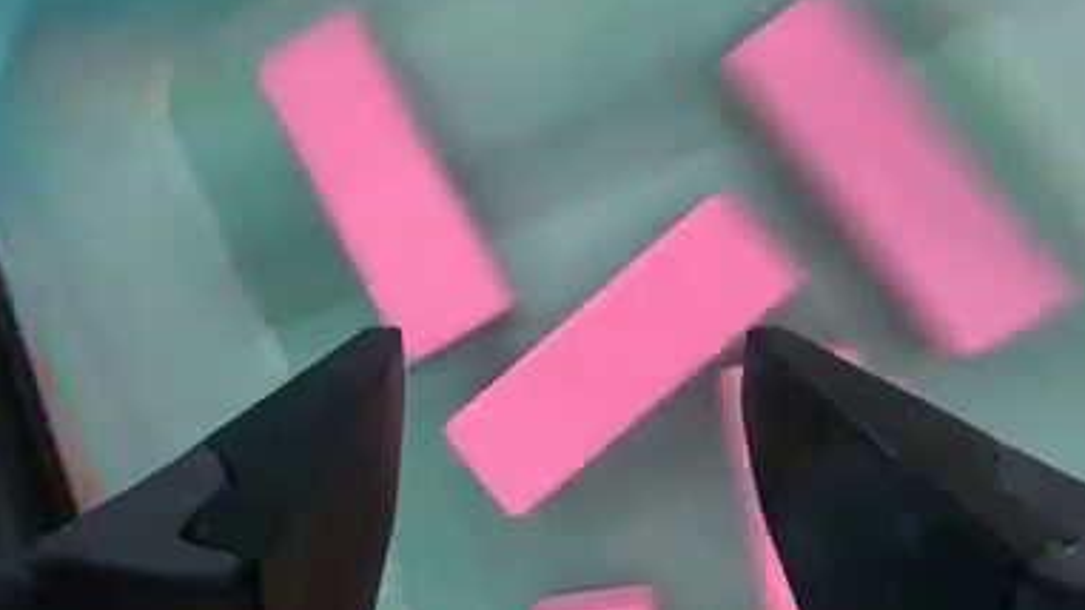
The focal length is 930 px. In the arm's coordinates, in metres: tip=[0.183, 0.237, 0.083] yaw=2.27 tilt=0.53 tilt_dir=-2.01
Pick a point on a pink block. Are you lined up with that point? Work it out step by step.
Pink block: pixel (710, 277)
Going straight down, the gripper lands at: (647, 357)
Error right in the picture ~ 0.013 m
Error up in the picture ~ 0.015 m
Picture right, in the arm's axes = (cos(yaw), sin(yaw)) = (cos(2.27), sin(2.27)) = (-0.644, 0.765)
Picture up, in the arm's axes = (-sin(yaw), cos(yaw)) = (-0.765, -0.644)
Move = error right * picture right + error up * picture up = 0.013 * (-0.644, 0.765) + 0.015 * (-0.765, -0.644) = (-0.020, 0.000) m
Target = tip + move = (0.183, 0.237) + (-0.020, 0.000) = (0.163, 0.237) m
Length of the move = sqrt((-0.020)**2 + 0.000**2) = 0.02000 m
Lined up (within 0.02 m)? 0.02000 >= 0.02, so no
